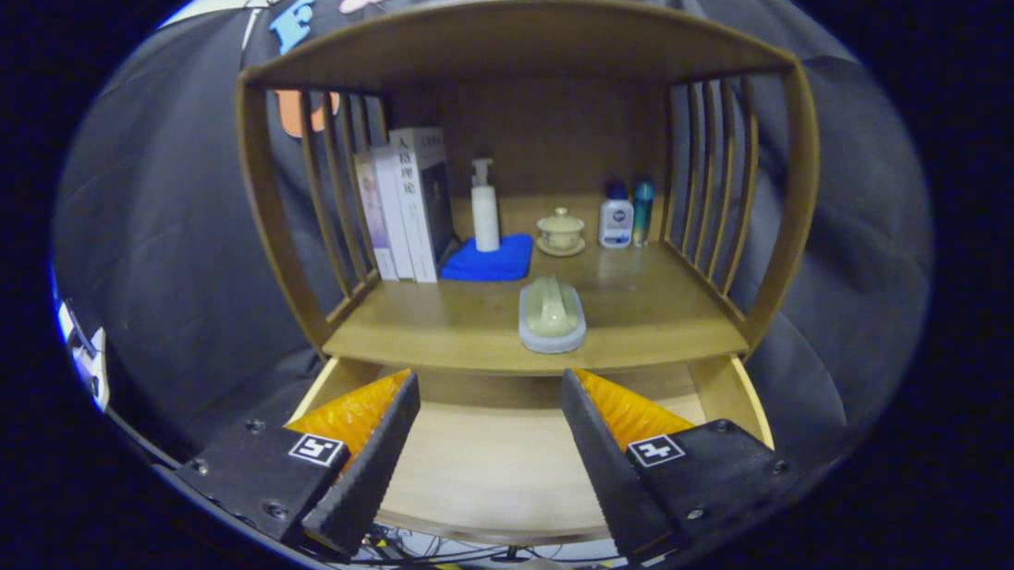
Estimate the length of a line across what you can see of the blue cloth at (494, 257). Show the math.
Real span ≈ 13.3 cm
Opposite edges: (449, 257), (530, 257)
Span in pixels = 530 − 449 = 81 px
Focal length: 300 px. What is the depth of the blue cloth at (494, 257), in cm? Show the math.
Depth = focal length × real span ÷ span in pixels = 300 × 13.3 ÷ 81 = 49.3 cm
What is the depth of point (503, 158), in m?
0.506
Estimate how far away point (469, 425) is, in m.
0.319
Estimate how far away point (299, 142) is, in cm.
74.4
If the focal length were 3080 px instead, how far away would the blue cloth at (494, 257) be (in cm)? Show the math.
Depth = focal length × real span ÷ span in pixels = 3080 × 13.3 ÷ 81 = 505.7 cm
